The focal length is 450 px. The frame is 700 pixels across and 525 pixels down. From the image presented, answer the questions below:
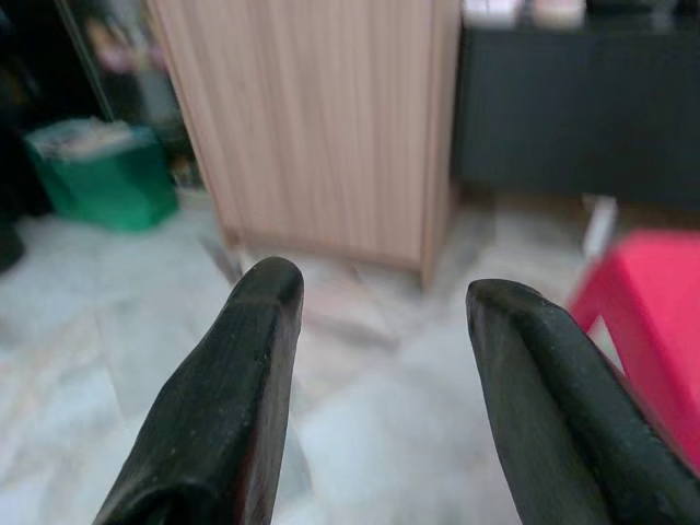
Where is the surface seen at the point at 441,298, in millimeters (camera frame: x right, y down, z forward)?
(203, 84, 1044)

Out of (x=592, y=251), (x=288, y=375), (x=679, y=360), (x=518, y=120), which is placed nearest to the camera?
(x=288, y=375)

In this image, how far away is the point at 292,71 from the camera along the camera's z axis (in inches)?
32.38

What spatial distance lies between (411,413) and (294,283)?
784 millimetres

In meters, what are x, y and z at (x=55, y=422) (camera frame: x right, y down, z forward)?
(-0.573, 0.307, 0.844)

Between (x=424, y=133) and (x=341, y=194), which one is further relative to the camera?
(x=341, y=194)

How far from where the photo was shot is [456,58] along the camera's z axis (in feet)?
2.805

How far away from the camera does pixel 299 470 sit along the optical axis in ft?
2.459

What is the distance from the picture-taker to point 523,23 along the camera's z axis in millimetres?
798

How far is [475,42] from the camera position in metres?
0.836

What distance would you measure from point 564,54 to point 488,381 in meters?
0.896

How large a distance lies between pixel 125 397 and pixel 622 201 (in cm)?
109.2

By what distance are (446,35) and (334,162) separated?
0.315 metres

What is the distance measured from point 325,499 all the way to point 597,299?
0.514 meters

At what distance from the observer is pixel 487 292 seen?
0.092m

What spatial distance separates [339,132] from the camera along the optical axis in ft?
2.855

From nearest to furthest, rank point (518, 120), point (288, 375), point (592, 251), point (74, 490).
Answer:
point (288, 375)
point (74, 490)
point (518, 120)
point (592, 251)

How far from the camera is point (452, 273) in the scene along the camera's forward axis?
110.7 cm

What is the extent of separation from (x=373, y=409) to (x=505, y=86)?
671 millimetres

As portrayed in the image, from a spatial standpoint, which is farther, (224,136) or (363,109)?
(224,136)

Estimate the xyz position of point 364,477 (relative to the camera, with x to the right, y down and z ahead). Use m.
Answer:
(0.017, 0.357, 0.736)

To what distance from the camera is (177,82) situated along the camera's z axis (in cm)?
92.7
